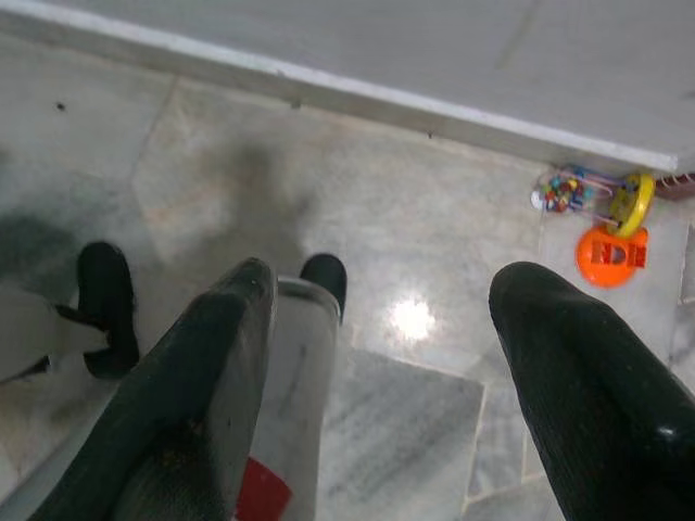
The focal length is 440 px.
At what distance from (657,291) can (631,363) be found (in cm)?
70.5

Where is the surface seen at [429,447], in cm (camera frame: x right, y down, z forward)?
(11.7, 27.8, 63.4)

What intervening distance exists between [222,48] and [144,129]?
0.606 feet

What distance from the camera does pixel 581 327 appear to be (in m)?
0.068

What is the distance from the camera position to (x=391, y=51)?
461 mm

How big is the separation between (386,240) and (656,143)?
0.352 m

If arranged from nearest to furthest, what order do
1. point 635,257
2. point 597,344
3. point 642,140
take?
point 597,344
point 642,140
point 635,257

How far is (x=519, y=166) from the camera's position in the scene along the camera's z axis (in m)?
0.636

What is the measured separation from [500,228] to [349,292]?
237 millimetres

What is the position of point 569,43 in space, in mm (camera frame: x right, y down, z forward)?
(191, -183, 380)

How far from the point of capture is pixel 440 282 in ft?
2.096

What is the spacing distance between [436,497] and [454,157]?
0.492m

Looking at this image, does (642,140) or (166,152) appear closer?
(642,140)

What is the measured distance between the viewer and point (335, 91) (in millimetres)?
569

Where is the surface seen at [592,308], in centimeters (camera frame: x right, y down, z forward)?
(4.0, 0.9, 7.2)

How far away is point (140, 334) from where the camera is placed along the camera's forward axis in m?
0.642

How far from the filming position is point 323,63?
20.68 inches

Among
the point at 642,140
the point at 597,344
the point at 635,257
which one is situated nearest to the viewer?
the point at 597,344

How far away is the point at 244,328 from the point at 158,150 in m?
0.649

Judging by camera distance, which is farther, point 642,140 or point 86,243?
point 86,243

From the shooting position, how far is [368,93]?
55.8cm

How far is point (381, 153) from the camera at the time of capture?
2.096 ft
